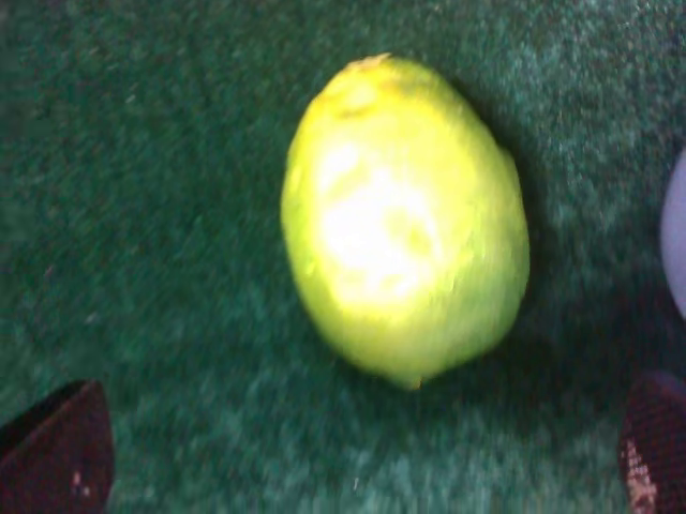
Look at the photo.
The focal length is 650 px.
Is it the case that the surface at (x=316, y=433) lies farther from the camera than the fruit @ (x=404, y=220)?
yep
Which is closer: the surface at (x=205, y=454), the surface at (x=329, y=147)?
the surface at (x=329, y=147)
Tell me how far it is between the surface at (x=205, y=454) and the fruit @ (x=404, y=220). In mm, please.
roughly 124 millimetres
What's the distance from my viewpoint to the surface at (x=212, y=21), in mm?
roughly 186 millimetres
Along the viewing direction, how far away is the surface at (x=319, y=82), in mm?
roughly 191 millimetres
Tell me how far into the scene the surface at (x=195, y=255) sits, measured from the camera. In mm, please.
roughly 205 millimetres
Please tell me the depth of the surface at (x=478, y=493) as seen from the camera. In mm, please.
roughly 229 millimetres
